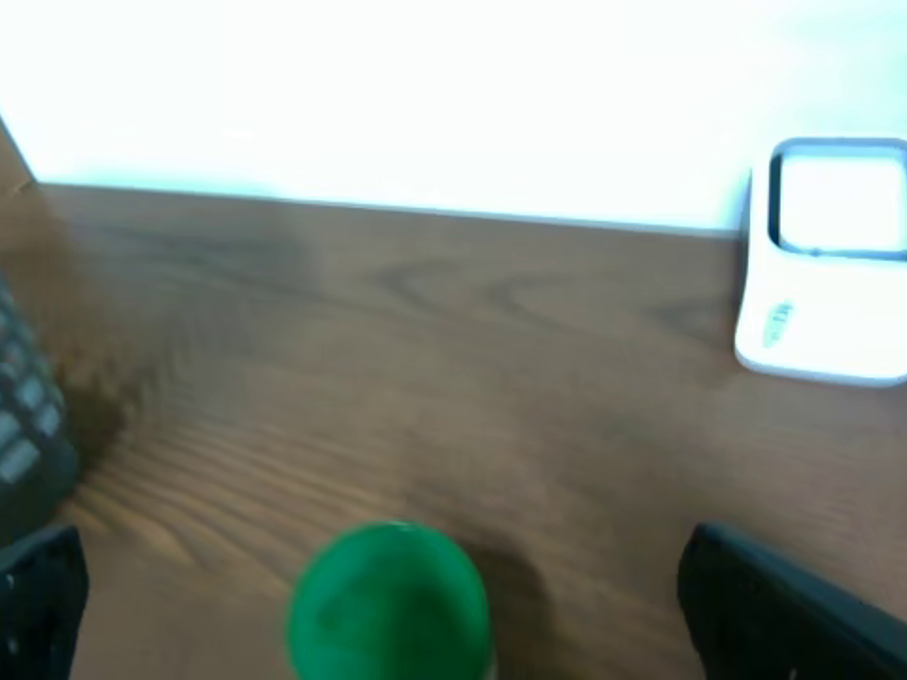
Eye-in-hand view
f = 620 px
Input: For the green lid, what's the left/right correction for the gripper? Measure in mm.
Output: right 3 millimetres
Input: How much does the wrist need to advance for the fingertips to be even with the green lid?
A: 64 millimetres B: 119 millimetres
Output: A
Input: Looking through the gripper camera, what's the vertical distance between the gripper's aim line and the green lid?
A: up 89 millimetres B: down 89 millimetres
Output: B
